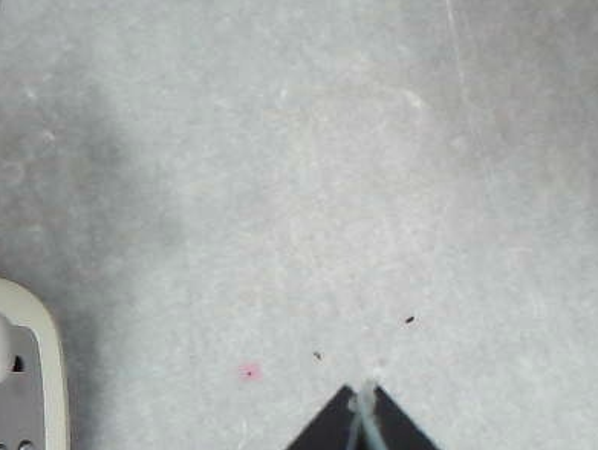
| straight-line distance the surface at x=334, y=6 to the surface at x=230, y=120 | 0.088 m |
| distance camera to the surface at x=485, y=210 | 0.366 m |
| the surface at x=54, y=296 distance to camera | 0.386 m |
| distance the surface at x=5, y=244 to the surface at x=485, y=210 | 0.261 m |
